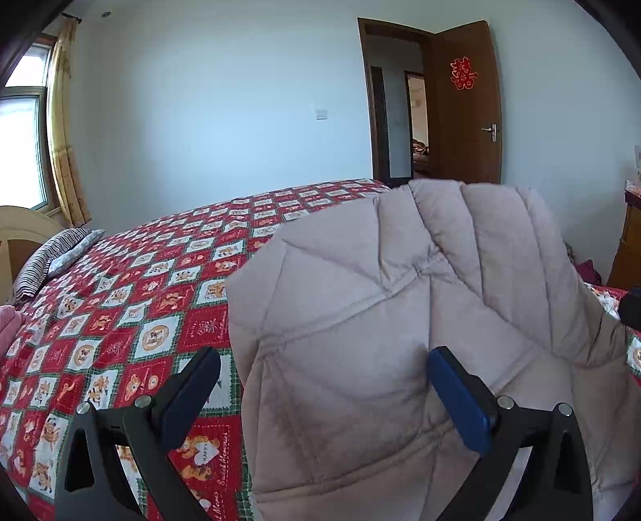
[request] How far away from the viewer does the spot at pixel [200, 190] sit? [feet]
[reply] 6.1
[request] How far apart, point to point, are the spot at pixel [273, 95] and the spot at pixel [174, 437]? [feet]
[reply] 7.2
[request] Could you estimate how far the spot at pixel [414, 106] is from the camera? [feet]
[reply] 11.4
[request] In the actual world, the spot at pixel [414, 106] is how far from the spot at pixel [139, 164]? [feet]
[reply] 13.4
[request] Determine whether the spot at pixel [139, 164] or the spot at pixel [174, 437] is closer to the camera.
[reply] spot at pixel [174, 437]
[request] What's the straight distance from the spot at pixel [200, 190] over to the spot at pixel [203, 339]? [feet]
[reply] 6.2
[request] Which is the closer of the two, the spot at pixel [203, 339] or the spot at pixel [418, 134]?
[reply] spot at pixel [203, 339]
[request] In this picture, how far from the camera is the spot at pixel [273, 95]? [feet]
[reply] 5.5
